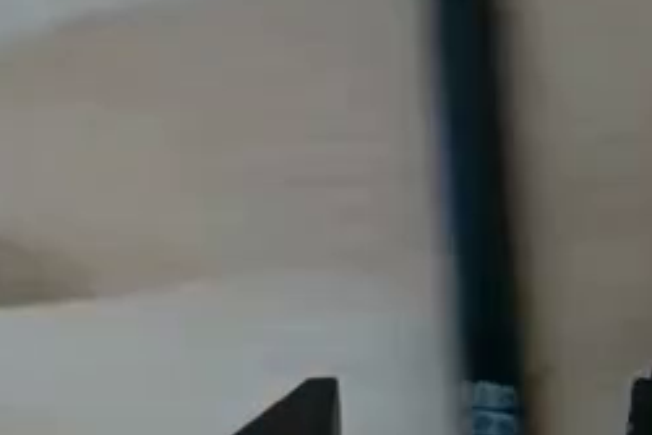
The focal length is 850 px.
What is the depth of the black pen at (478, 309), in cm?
12.5
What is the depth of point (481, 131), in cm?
12.3
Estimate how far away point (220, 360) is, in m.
0.151
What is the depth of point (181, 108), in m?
0.150
